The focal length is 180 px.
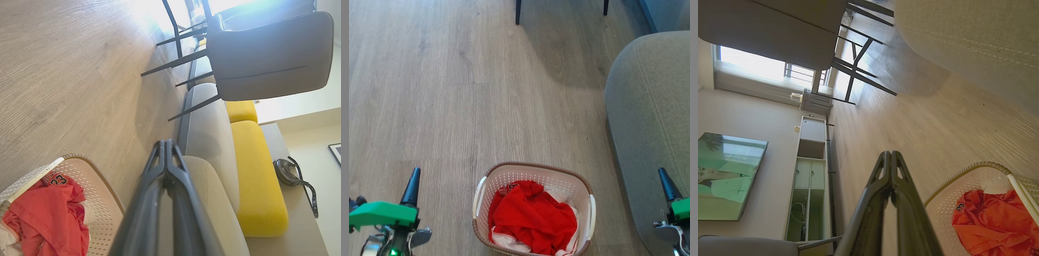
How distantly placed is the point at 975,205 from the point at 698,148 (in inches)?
118.67

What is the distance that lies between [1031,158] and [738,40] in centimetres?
109.9

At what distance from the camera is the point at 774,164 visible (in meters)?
2.51

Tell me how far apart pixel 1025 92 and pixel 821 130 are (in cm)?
275.5

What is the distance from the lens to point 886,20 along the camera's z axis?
4.823 feet

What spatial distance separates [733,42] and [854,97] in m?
1.40

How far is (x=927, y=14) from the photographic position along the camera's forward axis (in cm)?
26.4

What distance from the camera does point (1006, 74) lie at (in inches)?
6.62

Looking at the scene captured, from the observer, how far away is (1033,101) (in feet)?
0.55

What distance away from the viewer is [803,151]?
251.6 cm

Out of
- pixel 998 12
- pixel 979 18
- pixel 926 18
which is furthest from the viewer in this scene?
pixel 926 18

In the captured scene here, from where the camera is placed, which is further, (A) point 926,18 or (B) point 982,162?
(B) point 982,162

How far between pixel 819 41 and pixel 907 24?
0.65m

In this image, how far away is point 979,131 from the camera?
1.679ft

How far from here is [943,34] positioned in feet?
0.76

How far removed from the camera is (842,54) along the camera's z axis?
3.25 m

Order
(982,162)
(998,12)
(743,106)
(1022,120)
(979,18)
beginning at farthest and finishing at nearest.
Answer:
(743,106), (1022,120), (982,162), (979,18), (998,12)

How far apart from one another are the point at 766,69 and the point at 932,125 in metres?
4.05

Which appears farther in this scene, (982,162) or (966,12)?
(982,162)

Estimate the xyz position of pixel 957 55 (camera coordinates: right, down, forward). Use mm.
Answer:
(117, -97, 221)

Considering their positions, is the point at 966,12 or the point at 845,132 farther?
the point at 845,132

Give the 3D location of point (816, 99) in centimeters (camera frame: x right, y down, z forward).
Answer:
(-107.0, -58.6, 381.5)

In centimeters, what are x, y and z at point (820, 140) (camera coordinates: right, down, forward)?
(-67.0, 16.8, 256.4)
